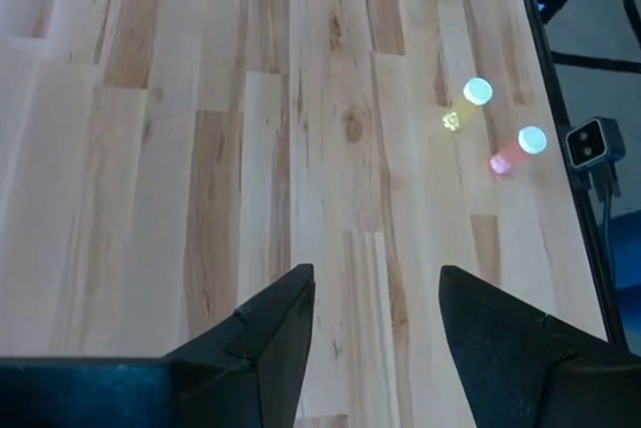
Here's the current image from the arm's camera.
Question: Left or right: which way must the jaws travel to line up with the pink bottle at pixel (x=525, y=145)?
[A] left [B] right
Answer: [B] right

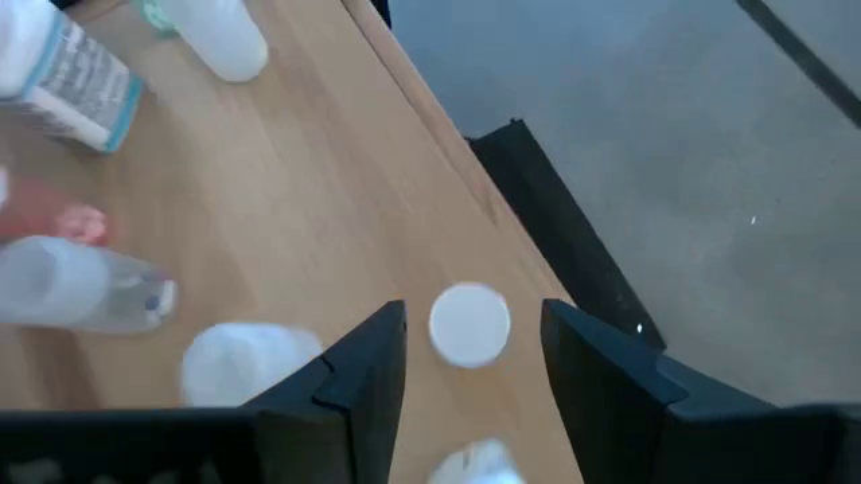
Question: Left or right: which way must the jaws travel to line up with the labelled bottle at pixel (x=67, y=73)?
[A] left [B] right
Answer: [A] left

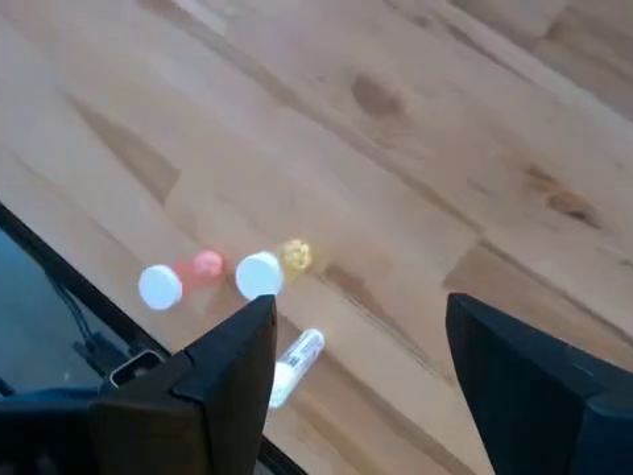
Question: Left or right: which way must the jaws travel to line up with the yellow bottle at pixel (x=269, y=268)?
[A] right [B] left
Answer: [B] left

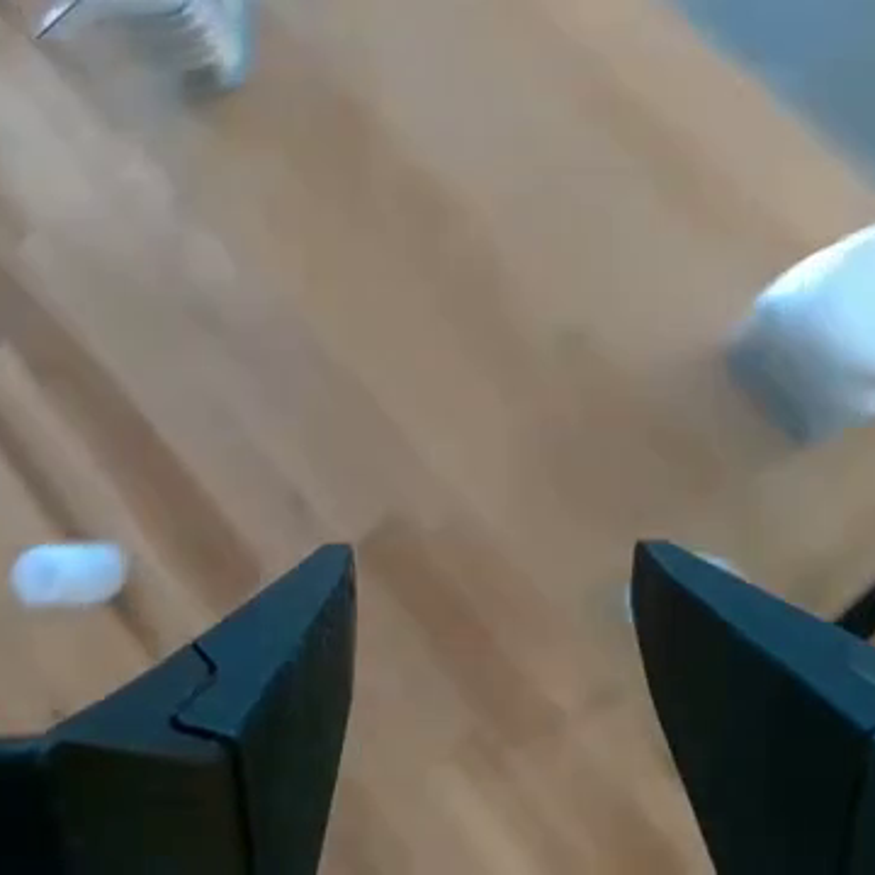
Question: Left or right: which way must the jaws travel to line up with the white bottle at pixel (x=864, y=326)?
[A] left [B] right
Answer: [B] right

